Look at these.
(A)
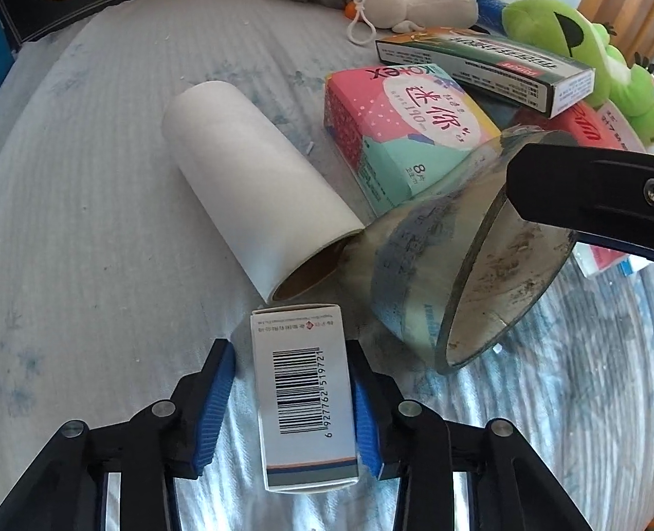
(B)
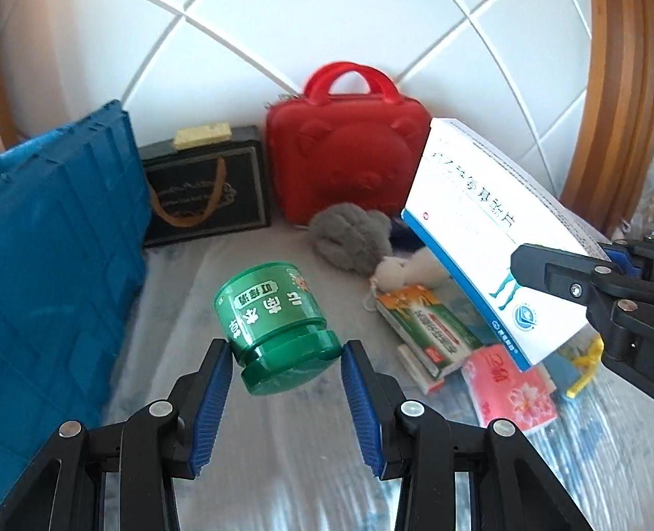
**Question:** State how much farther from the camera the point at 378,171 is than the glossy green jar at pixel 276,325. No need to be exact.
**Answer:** 42 cm

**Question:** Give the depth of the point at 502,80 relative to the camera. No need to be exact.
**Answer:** 61 cm

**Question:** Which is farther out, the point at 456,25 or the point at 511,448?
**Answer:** the point at 456,25

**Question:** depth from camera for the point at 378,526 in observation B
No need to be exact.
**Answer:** 23 cm

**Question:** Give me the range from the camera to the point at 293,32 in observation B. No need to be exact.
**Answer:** 49 cm

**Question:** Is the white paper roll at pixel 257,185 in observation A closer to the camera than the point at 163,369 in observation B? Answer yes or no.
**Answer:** yes

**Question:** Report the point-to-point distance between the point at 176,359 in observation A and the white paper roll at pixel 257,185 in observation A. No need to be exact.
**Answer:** 8 cm

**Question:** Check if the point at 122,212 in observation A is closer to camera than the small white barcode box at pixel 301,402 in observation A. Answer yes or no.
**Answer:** no

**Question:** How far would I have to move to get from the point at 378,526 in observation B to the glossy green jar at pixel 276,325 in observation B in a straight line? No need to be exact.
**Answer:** 28 cm

